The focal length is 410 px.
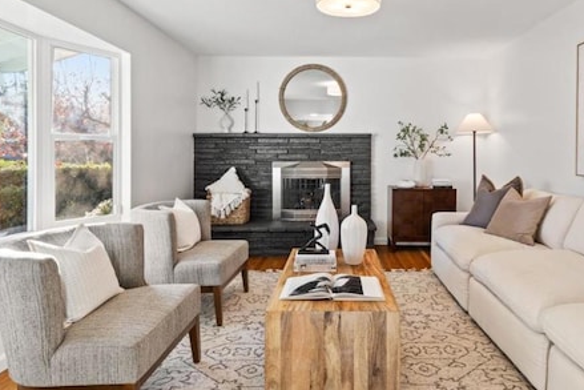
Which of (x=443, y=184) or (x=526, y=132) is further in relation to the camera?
(x=443, y=184)

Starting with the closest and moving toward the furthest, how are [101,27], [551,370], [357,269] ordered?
[551,370] → [357,269] → [101,27]

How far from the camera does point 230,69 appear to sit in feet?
17.3

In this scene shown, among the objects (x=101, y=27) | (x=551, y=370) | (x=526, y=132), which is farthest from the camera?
(x=526, y=132)

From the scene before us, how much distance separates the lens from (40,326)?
1.73 meters

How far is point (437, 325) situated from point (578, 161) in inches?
68.1

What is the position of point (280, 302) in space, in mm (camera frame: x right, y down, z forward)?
(-47, 514, 2064)

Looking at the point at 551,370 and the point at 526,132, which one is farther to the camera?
the point at 526,132

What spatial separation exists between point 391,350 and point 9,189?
8.86 feet

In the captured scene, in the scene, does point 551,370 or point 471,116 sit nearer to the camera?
point 551,370

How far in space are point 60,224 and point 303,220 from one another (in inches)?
97.7

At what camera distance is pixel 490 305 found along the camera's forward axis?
8.03ft

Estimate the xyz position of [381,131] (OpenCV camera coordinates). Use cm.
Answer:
(116, -82, 518)

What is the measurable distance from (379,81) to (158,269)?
3.52m

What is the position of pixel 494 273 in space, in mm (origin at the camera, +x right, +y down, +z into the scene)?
(1225, 474, 2411)

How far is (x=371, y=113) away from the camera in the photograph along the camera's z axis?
5.16 m

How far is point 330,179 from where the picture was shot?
5169mm

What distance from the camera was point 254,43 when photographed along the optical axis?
4585 mm

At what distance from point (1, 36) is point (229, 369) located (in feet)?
8.49

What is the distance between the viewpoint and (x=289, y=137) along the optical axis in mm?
5177

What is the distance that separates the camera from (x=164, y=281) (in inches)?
117

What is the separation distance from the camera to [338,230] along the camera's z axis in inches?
114

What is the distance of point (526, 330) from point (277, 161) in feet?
12.1
